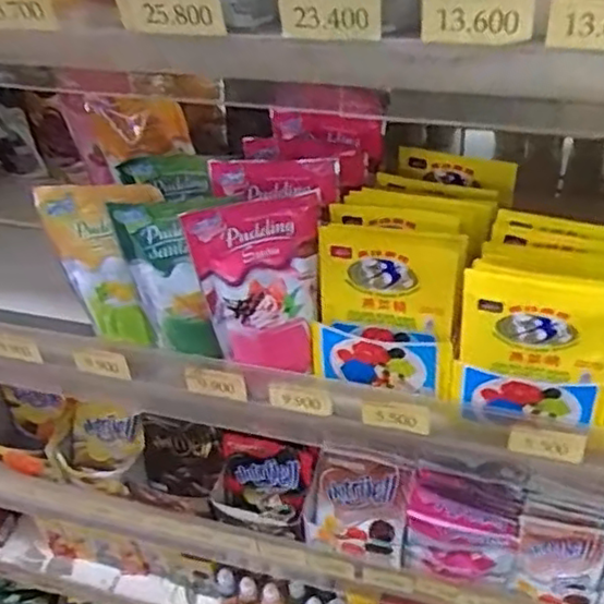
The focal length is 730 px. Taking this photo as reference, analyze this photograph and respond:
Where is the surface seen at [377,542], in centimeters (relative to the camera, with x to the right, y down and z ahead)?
(7.6, 24.3, 72.1)

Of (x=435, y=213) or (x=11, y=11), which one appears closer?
(x=11, y=11)

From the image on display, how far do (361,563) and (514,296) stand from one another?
38.2 centimetres

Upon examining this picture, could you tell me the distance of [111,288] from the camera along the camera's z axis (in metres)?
0.592

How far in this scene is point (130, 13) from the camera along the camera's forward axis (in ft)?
1.342

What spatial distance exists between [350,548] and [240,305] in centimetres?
31.1

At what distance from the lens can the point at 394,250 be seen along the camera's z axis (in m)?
0.519

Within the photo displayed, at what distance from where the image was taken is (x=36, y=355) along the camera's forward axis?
660 mm

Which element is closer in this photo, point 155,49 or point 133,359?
point 155,49

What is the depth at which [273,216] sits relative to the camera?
1.702ft

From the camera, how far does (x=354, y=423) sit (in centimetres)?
57.4

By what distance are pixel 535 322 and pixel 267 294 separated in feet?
0.642

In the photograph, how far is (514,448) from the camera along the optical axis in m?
0.528

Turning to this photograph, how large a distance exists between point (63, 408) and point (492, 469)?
508 mm

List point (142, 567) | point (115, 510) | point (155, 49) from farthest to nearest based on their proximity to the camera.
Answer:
point (142, 567), point (115, 510), point (155, 49)

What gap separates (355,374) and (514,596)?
299 mm

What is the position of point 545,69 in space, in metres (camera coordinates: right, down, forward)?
(0.119, -0.114, 0.356)

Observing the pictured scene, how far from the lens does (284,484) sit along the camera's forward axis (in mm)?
761

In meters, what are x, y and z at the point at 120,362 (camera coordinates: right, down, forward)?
(-0.157, 0.053, 0.635)

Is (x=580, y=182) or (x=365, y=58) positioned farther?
(x=580, y=182)

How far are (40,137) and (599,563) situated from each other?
0.790 metres

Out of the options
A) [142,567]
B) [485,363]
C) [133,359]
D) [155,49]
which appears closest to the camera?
[155,49]

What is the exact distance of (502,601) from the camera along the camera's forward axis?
68.5 centimetres
